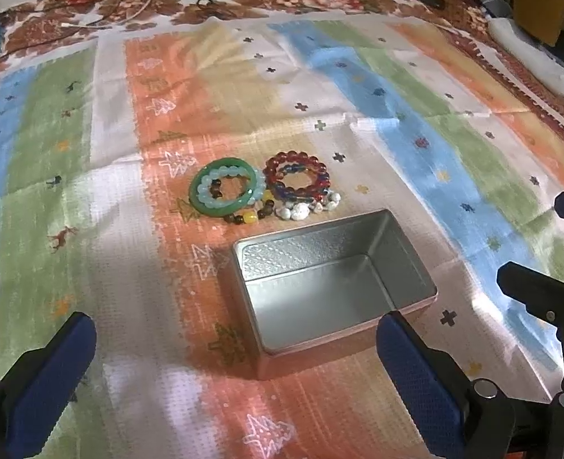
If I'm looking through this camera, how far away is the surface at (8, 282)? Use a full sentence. Looking through the camera, the surface at (8, 282) is about 26.1 cm away.
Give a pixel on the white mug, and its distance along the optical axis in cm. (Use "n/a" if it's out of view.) n/a
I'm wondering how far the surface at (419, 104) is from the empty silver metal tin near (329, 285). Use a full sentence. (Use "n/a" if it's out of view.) A string stretched from the empty silver metal tin near (329, 285) to the surface at (419, 104) would measure 39.1 cm.
